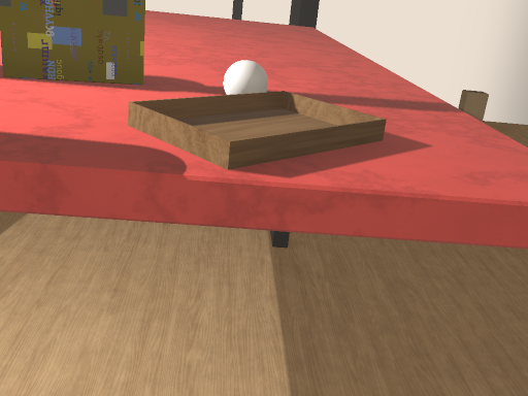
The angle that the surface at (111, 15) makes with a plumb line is 0 degrees.
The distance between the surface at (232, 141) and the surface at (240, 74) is 17 cm.
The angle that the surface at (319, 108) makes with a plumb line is 0 degrees.
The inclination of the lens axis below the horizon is 21 degrees.
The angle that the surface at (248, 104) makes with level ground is 90 degrees.
